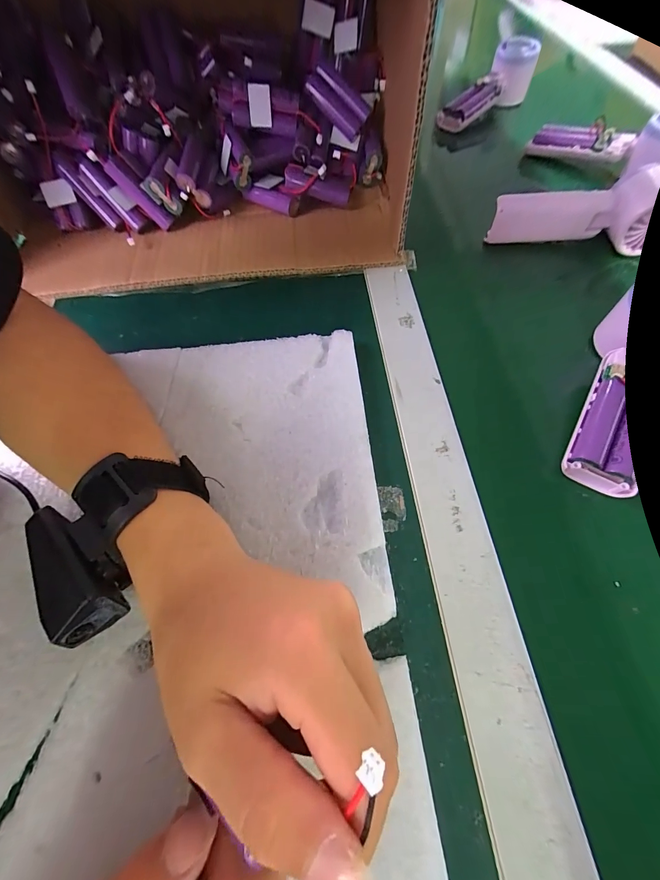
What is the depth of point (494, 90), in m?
0.467
